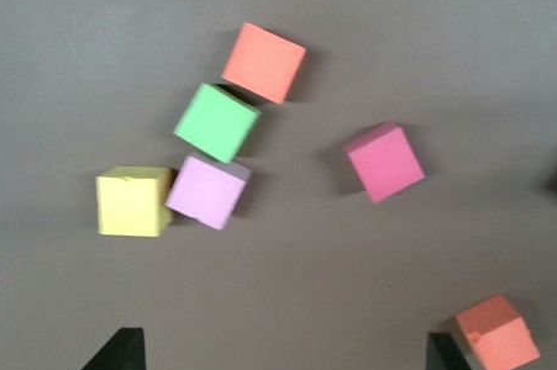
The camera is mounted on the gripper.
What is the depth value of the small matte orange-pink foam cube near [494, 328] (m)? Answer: Roughly 0.546 m from the viewpoint.
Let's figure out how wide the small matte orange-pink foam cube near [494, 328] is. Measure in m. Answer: Somewhere near 0.066 m.
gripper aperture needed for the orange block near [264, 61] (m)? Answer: Best guess: 0.063 m.
